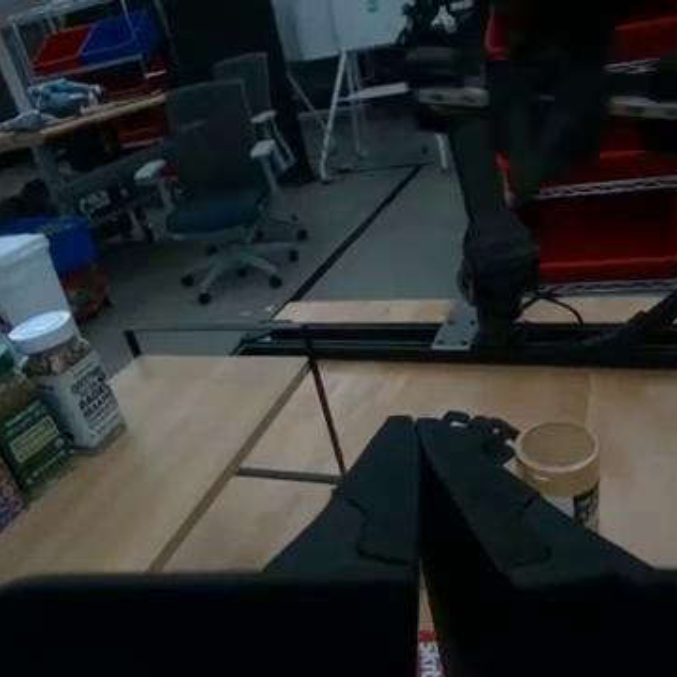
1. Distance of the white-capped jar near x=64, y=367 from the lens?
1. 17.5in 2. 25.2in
1
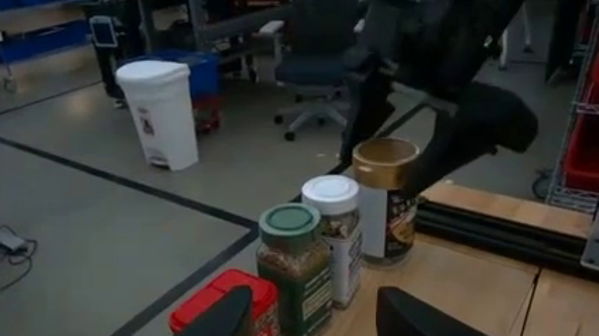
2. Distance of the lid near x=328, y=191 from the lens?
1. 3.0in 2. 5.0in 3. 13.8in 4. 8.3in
3
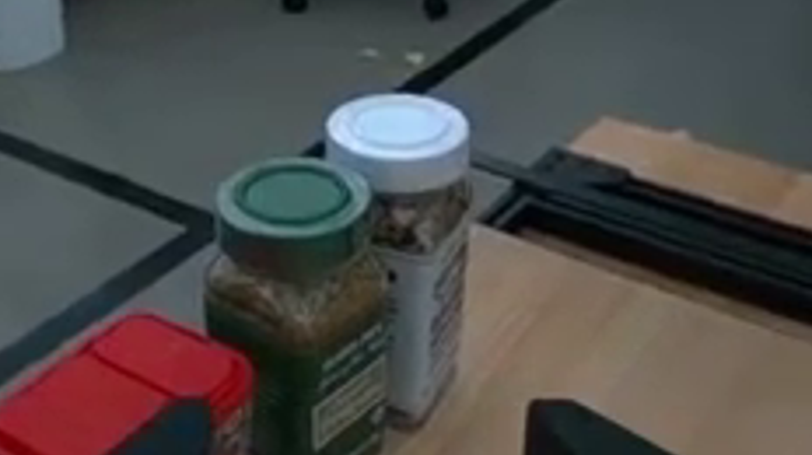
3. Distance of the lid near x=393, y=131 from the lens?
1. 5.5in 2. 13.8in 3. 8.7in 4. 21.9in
2
